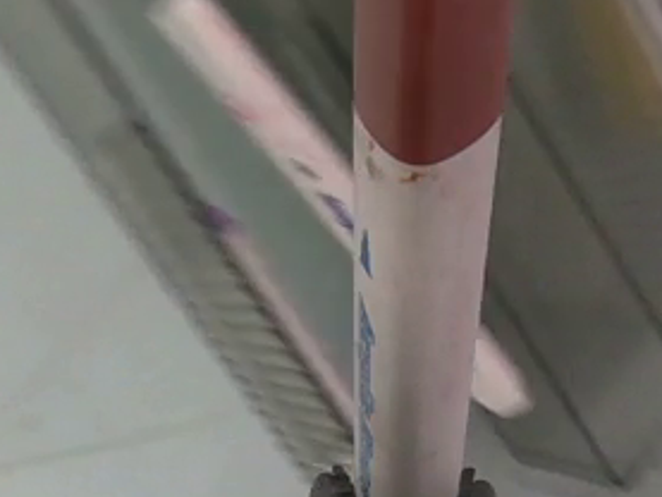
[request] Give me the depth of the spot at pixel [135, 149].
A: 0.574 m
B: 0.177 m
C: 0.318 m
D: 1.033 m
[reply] B
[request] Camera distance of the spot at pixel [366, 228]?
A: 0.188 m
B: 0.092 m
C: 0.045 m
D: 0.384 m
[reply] B
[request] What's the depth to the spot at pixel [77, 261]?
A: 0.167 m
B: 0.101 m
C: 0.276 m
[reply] C
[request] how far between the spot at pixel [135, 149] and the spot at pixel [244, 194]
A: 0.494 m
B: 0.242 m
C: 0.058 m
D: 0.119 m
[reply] D
